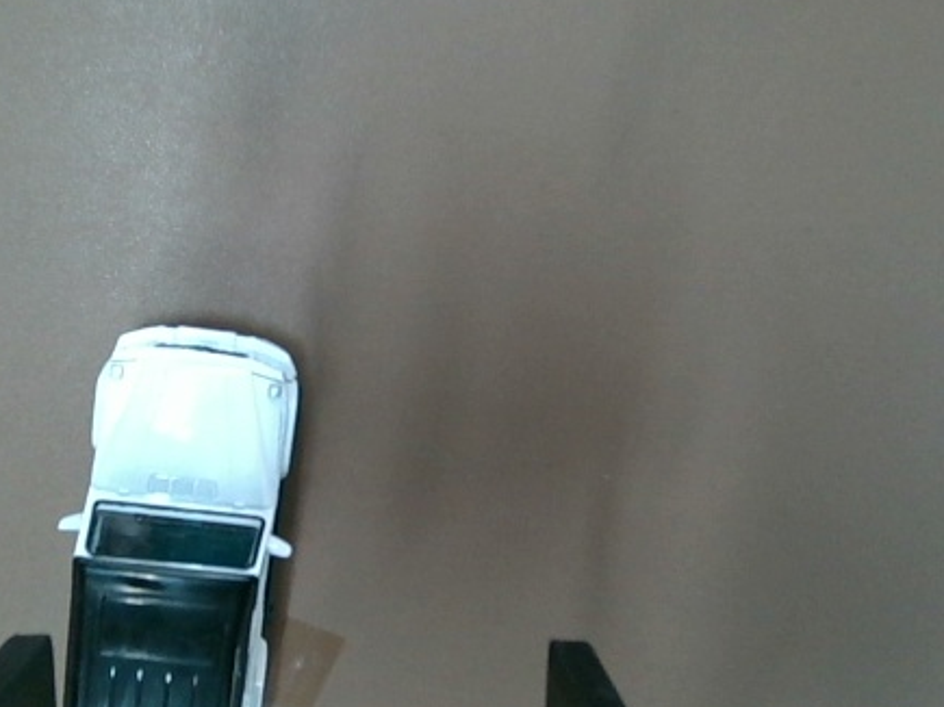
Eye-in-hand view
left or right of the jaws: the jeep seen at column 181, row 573 I'd say left.
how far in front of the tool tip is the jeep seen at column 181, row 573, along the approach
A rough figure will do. 4 cm along the approach axis.
